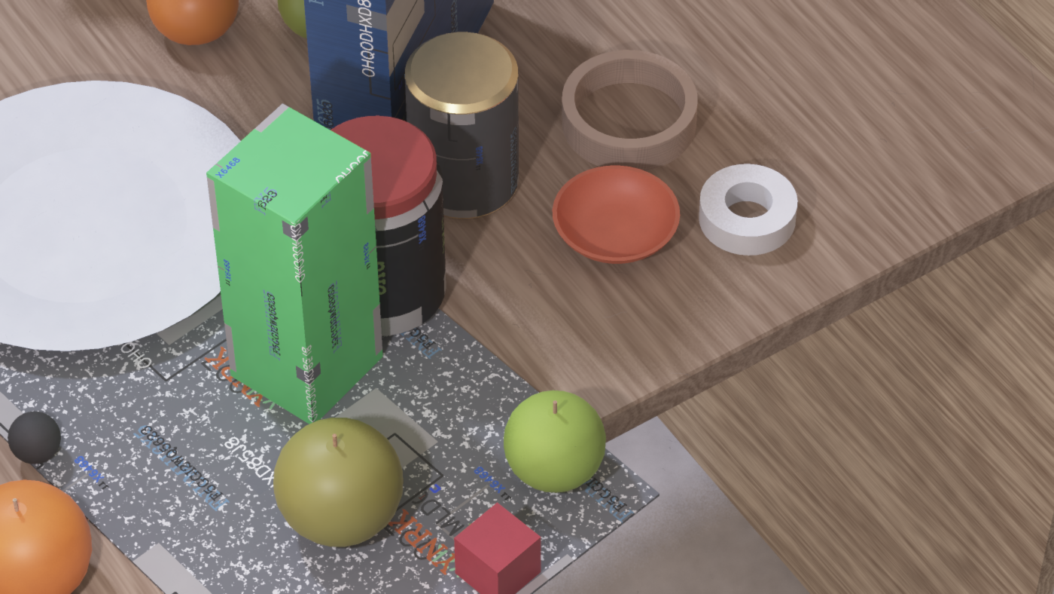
Query: I want the one farther from the camera, the box at 297,262 or the spot at 717,90.
Result: the spot at 717,90
Query: I want the one farther from the camera, the spot at 944,381 or the plate at 104,213.
Result: the spot at 944,381
Query: I want the one farther from the camera, the spot at 610,442 or the spot at 702,122.
Result: the spot at 610,442
Query: I want the one farther from the camera, the spot at 225,25 or the spot at 290,511.
Result: the spot at 225,25
Query: What is the depth value of the ball at 34,437?
Result: around 1.89 m
Query: What depth does the camera see the spot at 14,425 at?
Result: around 1.89 m
Query: Let me check the distance from the ball at 34,437 to the plate at 104,213.
Result: around 0.21 m
